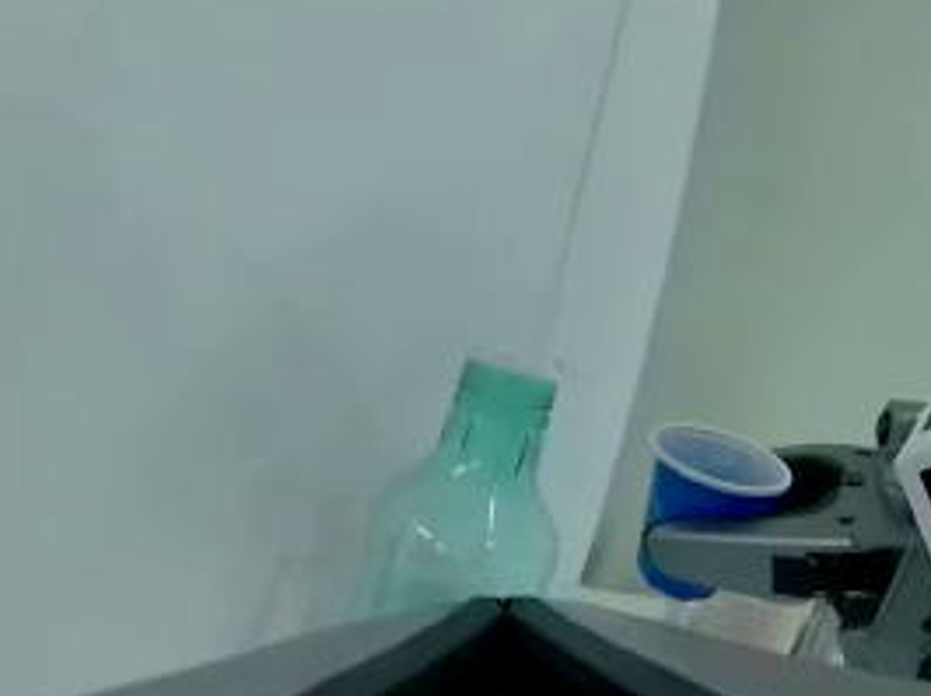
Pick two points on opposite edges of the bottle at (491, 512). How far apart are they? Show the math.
True size ≈ 10.9 cm
Endpoints: (403, 482), (559, 536)
Apparent size = sqrt((559 - 403)^2 + (536 - 482)^2) = 165 px
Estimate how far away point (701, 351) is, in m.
0.618
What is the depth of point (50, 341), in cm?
41.5
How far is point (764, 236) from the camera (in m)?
0.631
